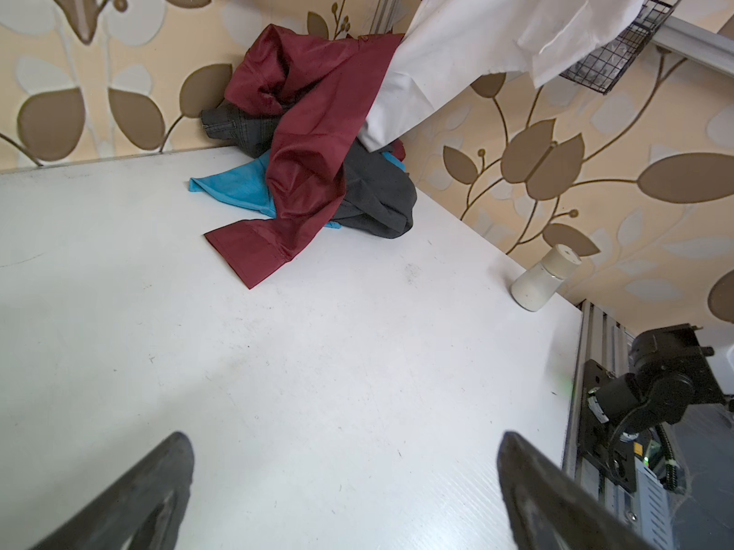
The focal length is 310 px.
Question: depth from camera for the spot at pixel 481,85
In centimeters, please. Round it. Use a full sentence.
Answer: The camera sees the spot at pixel 481,85 at a depth of 68 cm.

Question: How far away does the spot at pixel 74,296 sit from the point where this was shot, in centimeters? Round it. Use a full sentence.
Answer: From the lens, the spot at pixel 74,296 is about 28 cm away.

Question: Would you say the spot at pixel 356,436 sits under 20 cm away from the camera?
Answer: No

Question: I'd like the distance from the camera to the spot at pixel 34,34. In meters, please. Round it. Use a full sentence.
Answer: The camera sees the spot at pixel 34,34 at a depth of 0.32 m.

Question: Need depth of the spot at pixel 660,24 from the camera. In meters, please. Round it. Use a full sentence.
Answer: The camera sees the spot at pixel 660,24 at a depth of 0.47 m.

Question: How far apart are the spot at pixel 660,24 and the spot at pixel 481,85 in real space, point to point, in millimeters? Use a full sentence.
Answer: Going straight from the spot at pixel 660,24 to the spot at pixel 481,85 covers 276 mm.

